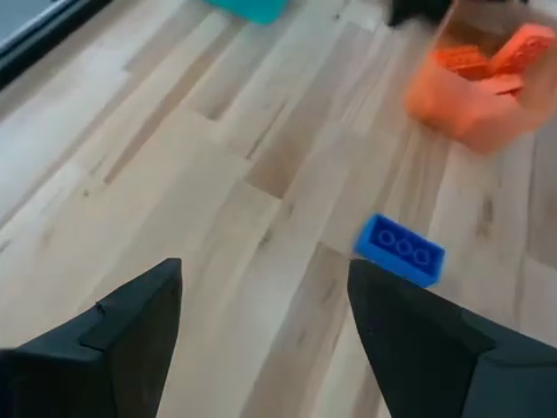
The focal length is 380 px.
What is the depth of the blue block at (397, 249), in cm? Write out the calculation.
Actual size ≈ 6.8 cm
Endpoints: (363, 231), (439, 272)
Apparent size = √((439 - 363)² + (272 - 231)²) = 86 px
Distance = focal length × actual size / apparent size = 380 × 6.8 / 86 = 30.0 cm
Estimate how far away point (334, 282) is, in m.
0.31
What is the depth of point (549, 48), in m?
0.41
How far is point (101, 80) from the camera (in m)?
0.37
